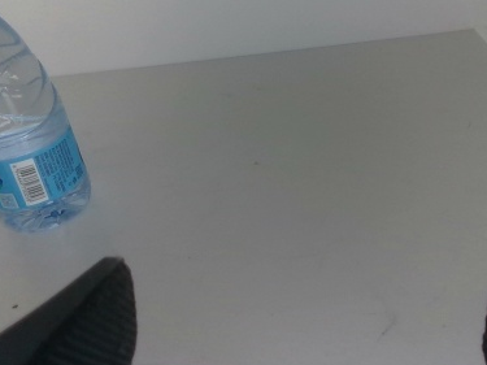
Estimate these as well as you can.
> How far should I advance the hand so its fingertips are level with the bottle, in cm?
I'd say 24.0 centimetres.
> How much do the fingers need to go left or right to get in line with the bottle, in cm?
Roughly 17.3 centimetres left for the bottle.
